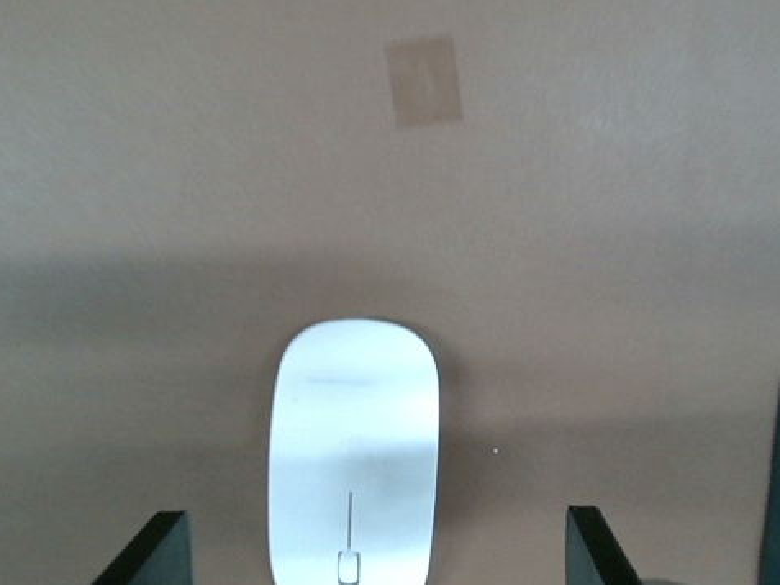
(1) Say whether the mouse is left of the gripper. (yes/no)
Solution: yes
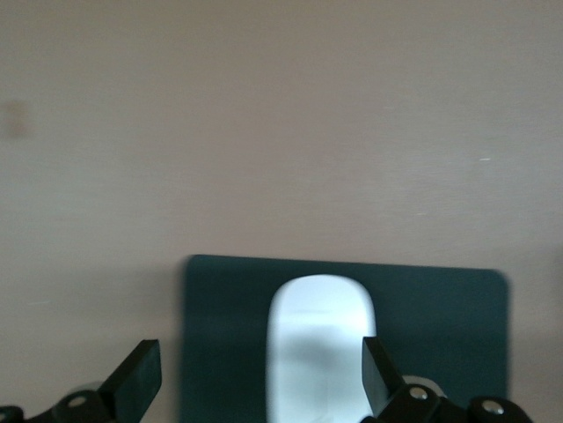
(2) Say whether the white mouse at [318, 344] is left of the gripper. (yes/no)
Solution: no
